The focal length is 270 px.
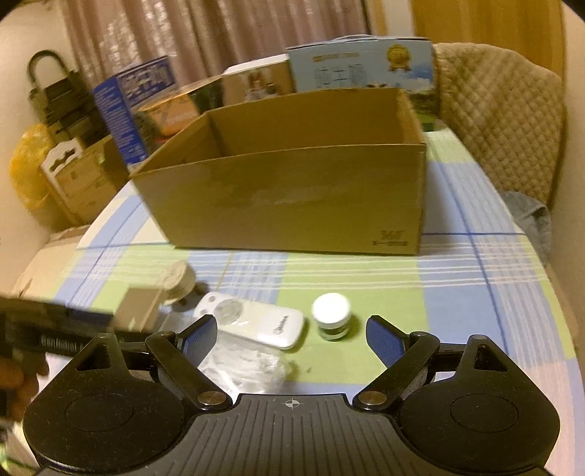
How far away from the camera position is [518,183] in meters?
0.54

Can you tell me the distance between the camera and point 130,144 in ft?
1.72

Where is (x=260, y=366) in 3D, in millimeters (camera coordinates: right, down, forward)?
(-25, 91, 206)

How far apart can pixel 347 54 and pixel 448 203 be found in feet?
1.02

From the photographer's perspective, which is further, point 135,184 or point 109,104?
point 109,104

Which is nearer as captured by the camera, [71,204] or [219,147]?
[219,147]

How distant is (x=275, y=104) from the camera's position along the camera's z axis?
15.10 inches

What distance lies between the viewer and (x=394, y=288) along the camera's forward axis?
252mm

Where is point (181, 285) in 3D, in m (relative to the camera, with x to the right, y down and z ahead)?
(-0.116, 0.033, 0.270)

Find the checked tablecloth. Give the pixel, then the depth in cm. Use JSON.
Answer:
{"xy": [475, 278], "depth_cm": 23.3}

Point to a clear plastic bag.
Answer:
(241, 370)

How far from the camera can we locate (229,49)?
112.5 cm

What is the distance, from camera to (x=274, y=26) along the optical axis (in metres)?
1.02

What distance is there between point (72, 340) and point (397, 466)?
17.9 cm

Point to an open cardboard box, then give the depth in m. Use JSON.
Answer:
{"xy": [293, 198], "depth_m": 0.255}

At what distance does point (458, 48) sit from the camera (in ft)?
1.28

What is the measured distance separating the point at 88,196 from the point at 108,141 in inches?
12.24

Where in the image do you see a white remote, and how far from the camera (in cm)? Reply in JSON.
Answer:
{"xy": [252, 322], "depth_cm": 24.4}

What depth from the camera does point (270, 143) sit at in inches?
17.33

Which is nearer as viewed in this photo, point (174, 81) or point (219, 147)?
point (219, 147)

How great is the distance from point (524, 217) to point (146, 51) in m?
1.94

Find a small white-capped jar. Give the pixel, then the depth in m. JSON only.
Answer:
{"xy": [332, 317], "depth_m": 0.212}
